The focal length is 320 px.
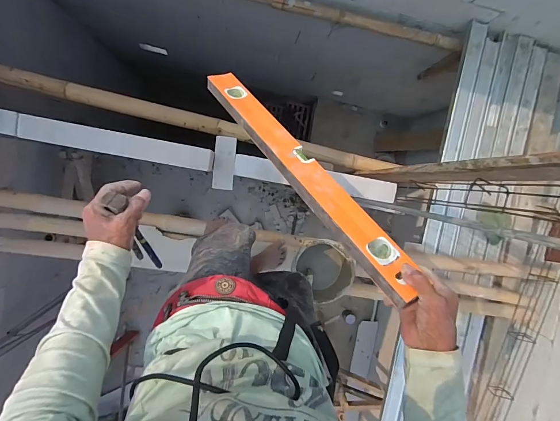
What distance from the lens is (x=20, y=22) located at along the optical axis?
1688mm

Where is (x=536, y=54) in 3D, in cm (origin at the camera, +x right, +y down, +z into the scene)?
(121.7, -74.0, 152.2)

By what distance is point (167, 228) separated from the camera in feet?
4.24

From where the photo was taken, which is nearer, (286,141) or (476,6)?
(286,141)

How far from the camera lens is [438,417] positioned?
1.240 feet

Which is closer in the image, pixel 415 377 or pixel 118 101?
pixel 415 377

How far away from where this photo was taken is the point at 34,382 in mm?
340

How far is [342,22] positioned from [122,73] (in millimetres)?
1696

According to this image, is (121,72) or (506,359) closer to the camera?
(506,359)

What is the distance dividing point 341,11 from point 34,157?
76.82 inches

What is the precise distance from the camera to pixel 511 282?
1624mm

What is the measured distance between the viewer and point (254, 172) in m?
1.24

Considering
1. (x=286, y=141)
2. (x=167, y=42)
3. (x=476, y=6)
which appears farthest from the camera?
(x=167, y=42)

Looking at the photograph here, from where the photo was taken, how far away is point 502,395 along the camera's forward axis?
1630 mm

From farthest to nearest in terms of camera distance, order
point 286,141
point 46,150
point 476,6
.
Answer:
point 46,150
point 476,6
point 286,141

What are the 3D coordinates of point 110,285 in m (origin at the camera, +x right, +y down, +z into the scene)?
(-0.223, 0.098, 0.419)

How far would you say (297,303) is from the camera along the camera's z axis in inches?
30.46

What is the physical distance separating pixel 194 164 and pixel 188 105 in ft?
5.61

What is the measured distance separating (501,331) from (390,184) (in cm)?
109.7

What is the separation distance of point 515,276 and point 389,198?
0.92 m

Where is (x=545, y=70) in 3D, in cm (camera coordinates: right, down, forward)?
(128.8, -67.6, 155.2)

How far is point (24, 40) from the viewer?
1.74 m

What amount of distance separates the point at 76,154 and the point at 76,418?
7.170 ft
